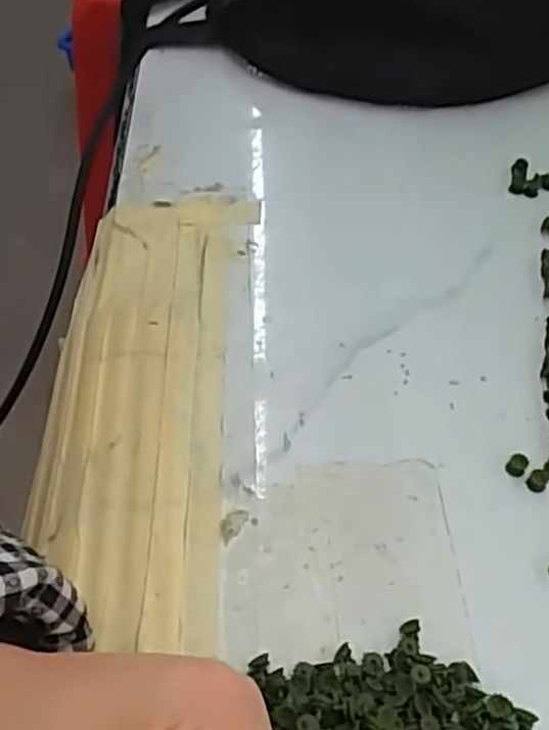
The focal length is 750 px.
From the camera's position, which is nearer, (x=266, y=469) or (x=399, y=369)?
(x=266, y=469)

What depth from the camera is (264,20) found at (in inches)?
18.29

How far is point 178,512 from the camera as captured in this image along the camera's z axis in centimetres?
27.6

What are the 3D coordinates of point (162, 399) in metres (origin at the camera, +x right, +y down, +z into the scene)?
(-0.046, 0.015, 0.307)

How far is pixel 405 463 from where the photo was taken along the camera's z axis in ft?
0.978

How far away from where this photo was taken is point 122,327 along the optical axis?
0.330 metres

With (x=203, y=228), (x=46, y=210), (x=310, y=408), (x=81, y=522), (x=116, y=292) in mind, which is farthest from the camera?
(x=46, y=210)

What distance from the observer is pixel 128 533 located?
0.268m

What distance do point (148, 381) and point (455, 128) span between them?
23.8cm

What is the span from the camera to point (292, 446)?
301 millimetres

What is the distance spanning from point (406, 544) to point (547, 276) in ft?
0.512

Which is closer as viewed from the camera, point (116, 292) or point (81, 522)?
point (81, 522)

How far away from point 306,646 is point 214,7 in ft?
1.245

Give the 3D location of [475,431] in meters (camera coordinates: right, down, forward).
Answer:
(0.082, 0.028, 0.309)

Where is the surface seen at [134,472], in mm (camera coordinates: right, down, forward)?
(-53, 41, 282)

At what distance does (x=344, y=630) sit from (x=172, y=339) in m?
0.143

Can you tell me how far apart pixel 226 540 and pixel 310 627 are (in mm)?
44

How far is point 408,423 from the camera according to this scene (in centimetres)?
30.9

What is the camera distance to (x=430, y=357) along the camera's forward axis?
1.087 ft

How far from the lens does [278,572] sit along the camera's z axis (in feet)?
0.879

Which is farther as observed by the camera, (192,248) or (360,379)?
(192,248)

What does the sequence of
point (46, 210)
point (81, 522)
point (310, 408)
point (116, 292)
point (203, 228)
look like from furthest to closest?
1. point (46, 210)
2. point (203, 228)
3. point (116, 292)
4. point (310, 408)
5. point (81, 522)

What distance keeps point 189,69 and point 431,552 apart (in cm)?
33.4
